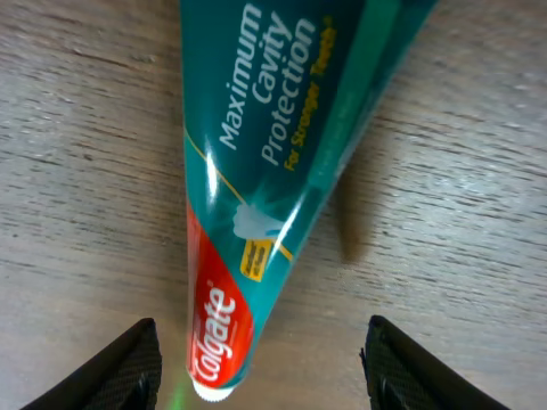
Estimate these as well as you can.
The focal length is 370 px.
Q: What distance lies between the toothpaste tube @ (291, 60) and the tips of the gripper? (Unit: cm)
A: 7.1
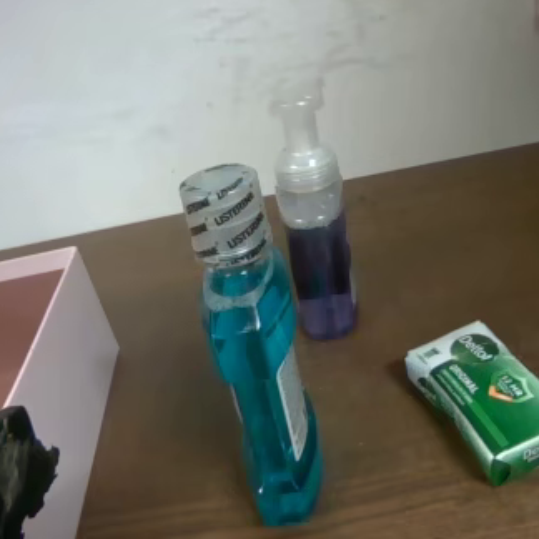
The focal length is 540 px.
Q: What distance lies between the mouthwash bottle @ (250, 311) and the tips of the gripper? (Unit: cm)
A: 11.9
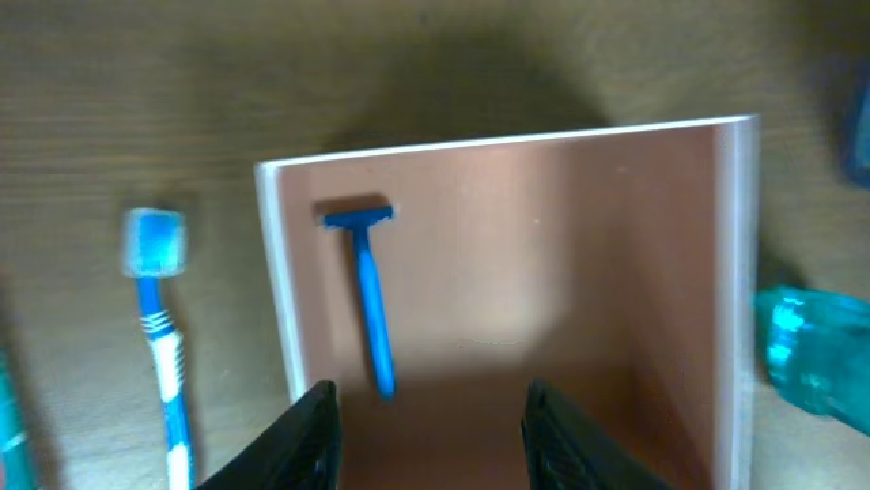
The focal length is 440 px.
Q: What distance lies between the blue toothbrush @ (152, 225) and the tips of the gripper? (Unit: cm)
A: 21.4
